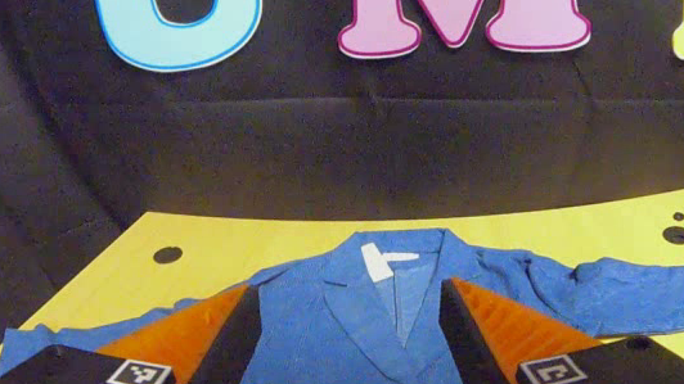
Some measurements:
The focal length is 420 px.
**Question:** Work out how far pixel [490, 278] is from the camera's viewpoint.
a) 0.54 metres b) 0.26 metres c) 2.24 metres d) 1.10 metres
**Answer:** a

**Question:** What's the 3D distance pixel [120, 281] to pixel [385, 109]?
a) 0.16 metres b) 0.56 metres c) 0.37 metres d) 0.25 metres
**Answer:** b

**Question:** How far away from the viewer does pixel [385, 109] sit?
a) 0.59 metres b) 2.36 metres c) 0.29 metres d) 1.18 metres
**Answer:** a

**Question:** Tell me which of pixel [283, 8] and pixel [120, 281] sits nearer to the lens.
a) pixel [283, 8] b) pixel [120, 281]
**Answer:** a

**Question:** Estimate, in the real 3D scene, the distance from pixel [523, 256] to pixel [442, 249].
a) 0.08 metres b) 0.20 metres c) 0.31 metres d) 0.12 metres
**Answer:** d

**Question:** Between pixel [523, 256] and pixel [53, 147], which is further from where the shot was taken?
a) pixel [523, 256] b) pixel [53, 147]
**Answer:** b

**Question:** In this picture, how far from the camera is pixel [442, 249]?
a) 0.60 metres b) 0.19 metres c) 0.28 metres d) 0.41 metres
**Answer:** a

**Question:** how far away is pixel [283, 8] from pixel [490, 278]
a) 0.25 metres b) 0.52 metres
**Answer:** b

